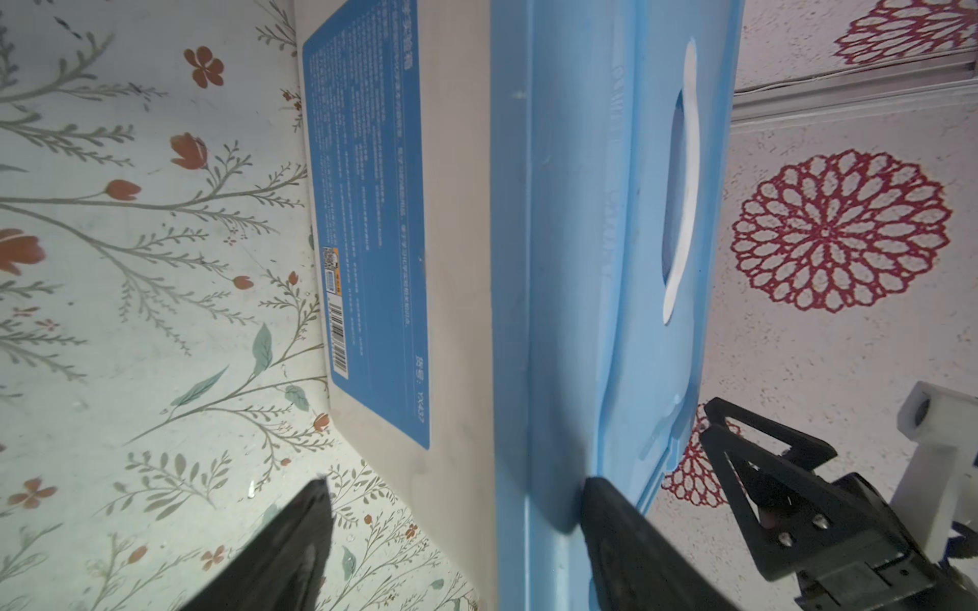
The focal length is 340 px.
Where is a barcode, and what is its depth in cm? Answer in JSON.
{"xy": [337, 329], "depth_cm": 20.1}
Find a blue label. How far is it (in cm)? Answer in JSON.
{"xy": [361, 52], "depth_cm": 14.2}
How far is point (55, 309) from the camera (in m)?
0.140
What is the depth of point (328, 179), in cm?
18.0
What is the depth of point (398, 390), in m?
0.163
